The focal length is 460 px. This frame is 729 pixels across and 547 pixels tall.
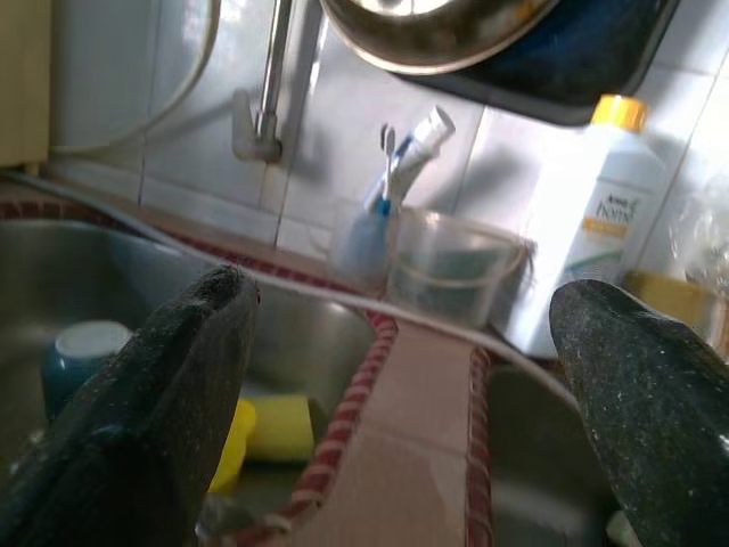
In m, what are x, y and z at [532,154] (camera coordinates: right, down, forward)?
(0.170, -0.120, 0.465)

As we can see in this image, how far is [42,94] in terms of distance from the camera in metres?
0.53

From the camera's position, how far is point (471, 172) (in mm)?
481

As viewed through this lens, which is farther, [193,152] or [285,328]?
[193,152]

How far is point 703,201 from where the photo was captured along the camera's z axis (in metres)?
0.42

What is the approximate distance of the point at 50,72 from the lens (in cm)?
56.1

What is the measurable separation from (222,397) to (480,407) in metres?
0.26

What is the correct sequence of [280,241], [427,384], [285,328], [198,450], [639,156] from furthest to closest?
[280,241] > [285,328] > [639,156] > [427,384] > [198,450]

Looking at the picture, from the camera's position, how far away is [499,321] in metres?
0.43

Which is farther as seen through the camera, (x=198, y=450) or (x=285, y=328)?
(x=285, y=328)

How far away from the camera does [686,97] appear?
0.43 metres

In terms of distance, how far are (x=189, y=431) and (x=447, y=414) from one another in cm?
24.5

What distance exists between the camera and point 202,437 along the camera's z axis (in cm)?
7.1

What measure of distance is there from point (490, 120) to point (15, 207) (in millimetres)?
494

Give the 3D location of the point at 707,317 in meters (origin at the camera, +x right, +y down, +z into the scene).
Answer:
(0.325, 0.043, 0.432)

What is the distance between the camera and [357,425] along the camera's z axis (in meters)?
0.26

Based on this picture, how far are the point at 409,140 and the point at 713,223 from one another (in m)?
0.28

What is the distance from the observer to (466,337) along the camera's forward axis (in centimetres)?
40.3

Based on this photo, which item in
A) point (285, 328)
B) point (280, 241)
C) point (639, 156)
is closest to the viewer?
point (639, 156)

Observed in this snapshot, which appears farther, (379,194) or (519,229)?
(519,229)

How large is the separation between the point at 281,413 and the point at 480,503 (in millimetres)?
248

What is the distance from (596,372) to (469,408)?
0.23m

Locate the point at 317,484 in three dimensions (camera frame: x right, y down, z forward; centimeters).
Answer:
(-2.3, 9.8, 20.9)
